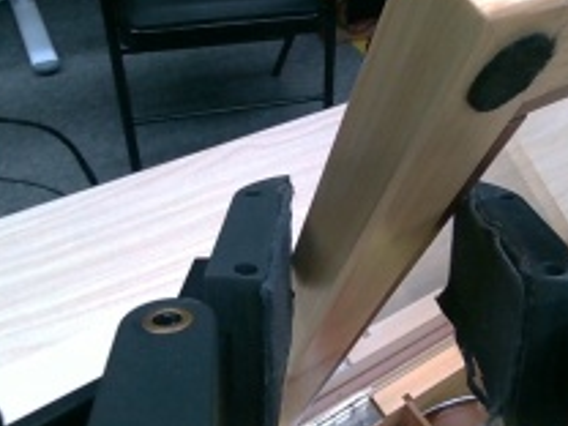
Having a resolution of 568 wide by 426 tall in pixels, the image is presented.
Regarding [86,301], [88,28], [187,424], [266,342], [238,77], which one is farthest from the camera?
[88,28]

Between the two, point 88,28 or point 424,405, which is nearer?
point 424,405

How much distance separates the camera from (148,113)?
1528mm

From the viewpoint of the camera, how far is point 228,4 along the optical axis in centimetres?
109.4

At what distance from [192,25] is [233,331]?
107.3 cm

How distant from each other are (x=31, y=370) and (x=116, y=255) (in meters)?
0.091

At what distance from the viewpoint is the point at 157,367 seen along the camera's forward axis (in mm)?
64

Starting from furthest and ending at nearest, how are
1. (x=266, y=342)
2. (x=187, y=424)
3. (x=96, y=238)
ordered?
(x=96, y=238) > (x=266, y=342) > (x=187, y=424)

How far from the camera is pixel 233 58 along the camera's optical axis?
1725mm

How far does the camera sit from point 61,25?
5.885 feet

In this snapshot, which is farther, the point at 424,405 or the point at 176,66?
the point at 176,66

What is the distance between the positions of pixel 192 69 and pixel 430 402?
59.75 inches

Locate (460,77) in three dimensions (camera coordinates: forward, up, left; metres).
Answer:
(0.062, 0.015, -0.019)

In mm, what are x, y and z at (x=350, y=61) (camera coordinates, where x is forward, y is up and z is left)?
(1709, 442, -197)

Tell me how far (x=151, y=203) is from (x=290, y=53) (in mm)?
1398

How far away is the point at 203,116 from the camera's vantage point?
4.978 ft

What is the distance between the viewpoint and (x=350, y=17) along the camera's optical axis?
166.1cm

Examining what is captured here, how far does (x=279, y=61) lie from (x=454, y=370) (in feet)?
4.748

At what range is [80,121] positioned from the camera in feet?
4.899

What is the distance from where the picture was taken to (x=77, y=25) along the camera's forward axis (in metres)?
1.799

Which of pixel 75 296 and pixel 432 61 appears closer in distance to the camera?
pixel 432 61

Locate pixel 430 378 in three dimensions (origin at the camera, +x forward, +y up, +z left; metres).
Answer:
(0.271, -0.076, -0.068)

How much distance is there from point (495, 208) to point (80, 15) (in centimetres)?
196.3
